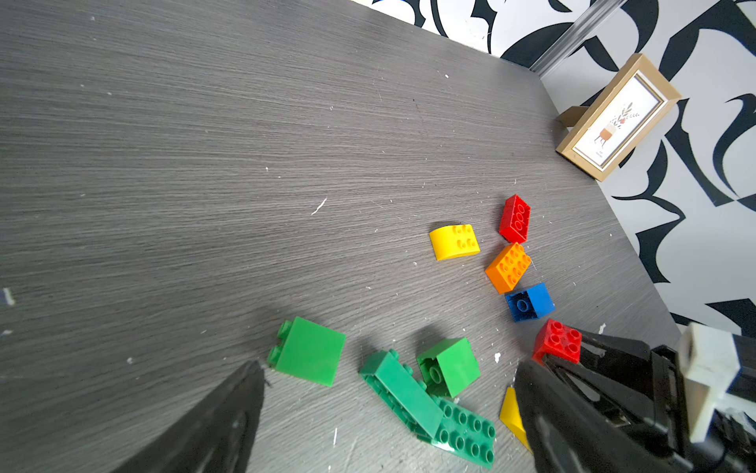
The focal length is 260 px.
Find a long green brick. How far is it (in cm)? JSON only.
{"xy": [390, 378], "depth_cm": 19.3}
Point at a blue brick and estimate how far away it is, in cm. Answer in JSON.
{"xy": [531, 304], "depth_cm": 30.7}
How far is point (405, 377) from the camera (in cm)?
19.9
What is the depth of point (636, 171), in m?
0.63
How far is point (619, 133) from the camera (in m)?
0.58
